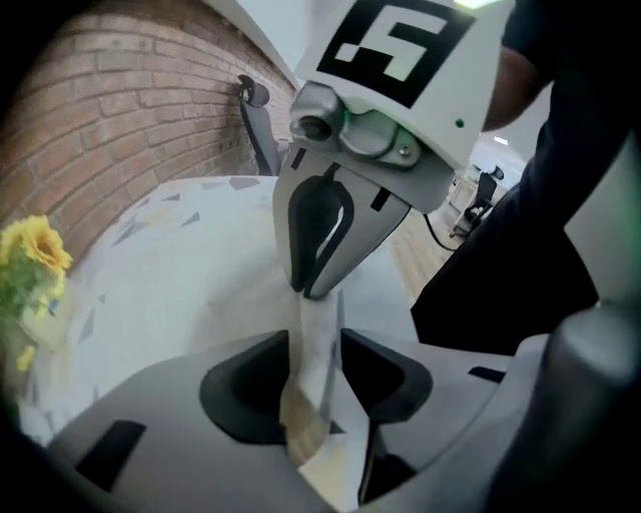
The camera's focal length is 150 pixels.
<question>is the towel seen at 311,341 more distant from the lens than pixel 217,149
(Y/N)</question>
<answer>N</answer>
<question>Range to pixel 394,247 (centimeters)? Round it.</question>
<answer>139 centimeters</answer>
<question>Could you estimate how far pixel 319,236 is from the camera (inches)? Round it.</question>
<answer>6 inches</answer>
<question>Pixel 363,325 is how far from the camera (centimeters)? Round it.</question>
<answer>13 centimeters</answer>
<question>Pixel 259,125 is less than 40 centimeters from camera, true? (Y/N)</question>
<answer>N</answer>
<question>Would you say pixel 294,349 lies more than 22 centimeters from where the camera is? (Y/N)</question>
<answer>N</answer>
